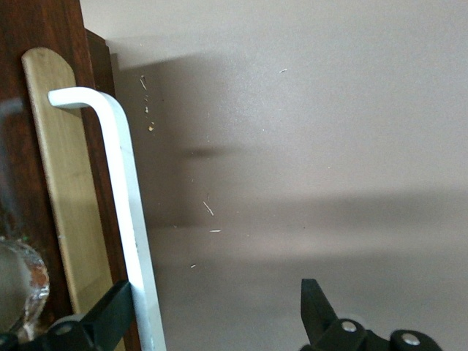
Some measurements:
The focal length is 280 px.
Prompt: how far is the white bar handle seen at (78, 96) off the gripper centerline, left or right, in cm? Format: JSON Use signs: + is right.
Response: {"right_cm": -6.6}

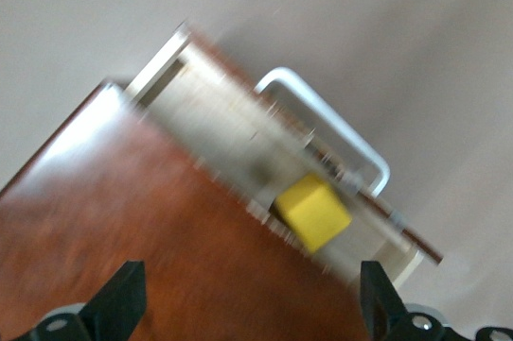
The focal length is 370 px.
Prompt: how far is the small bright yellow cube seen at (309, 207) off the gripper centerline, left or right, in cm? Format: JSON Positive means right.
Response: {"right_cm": 4.1}

